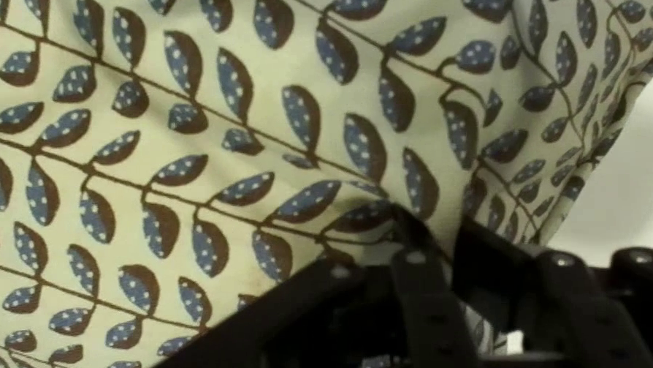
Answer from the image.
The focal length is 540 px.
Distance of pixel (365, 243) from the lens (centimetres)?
12.5 centimetres or so.
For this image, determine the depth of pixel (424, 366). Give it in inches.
Maybe 3.3 inches.
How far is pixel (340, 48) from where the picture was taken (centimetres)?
The camera is 10.7 centimetres from pixel (340, 48).
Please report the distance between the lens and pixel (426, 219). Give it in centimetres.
12.2 centimetres, roughly.
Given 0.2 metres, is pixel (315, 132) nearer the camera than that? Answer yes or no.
Yes.
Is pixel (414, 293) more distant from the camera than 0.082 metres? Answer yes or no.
Yes.
